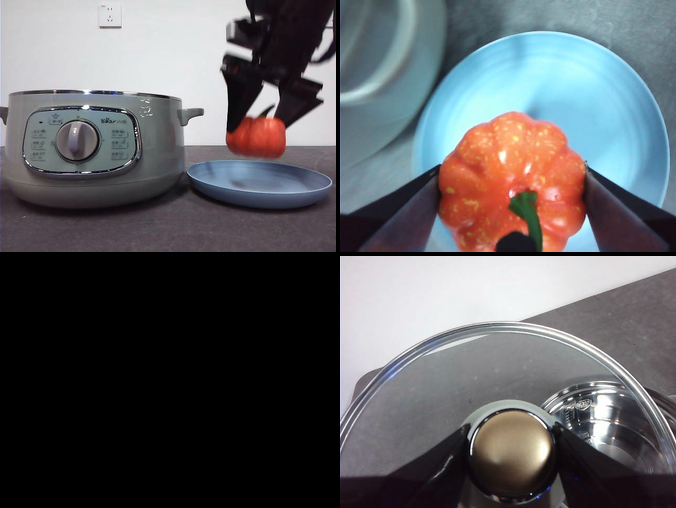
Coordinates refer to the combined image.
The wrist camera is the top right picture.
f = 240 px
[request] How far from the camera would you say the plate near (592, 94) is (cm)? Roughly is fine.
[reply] about 21 centimeters
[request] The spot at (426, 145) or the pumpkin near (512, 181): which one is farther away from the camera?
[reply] the spot at (426, 145)
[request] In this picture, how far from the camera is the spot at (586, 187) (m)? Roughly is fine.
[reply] about 0.12 meters
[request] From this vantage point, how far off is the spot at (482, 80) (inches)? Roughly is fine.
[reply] about 9 inches
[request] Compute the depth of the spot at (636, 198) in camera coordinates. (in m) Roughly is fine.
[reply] about 0.10 meters
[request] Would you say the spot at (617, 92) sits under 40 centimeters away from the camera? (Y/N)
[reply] Y
